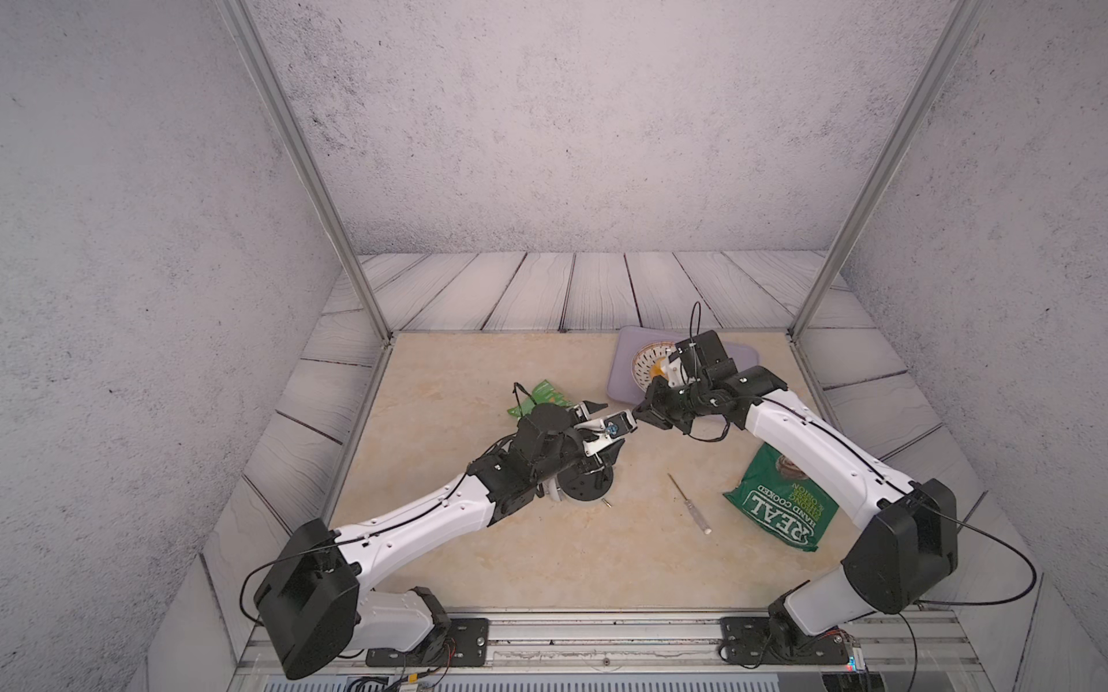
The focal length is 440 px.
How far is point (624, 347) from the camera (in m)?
1.188
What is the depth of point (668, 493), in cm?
92.3
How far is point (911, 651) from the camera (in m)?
0.717
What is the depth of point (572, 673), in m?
0.720
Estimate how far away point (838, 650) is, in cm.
73.3
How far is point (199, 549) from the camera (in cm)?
64.6
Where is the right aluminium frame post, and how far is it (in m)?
(967, 11), 0.706 m
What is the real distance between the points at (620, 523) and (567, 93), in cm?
84.5
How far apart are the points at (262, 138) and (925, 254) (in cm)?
125.4
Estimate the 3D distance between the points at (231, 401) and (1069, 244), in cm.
124.6
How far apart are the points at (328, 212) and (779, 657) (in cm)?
122.3
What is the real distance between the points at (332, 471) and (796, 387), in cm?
115.7
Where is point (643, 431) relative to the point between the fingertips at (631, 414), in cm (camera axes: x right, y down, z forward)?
1.7, 2.6, -3.4
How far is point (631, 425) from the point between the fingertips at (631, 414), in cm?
17.0
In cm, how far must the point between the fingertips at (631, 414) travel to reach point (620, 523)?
24.2
